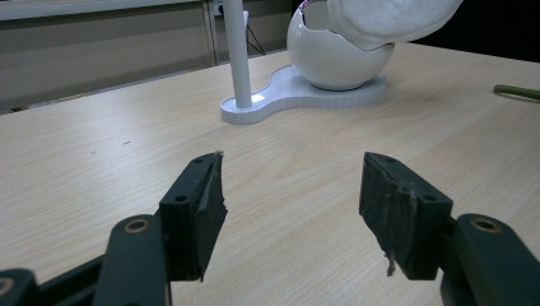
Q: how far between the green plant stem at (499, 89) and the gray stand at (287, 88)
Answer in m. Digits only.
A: 0.278
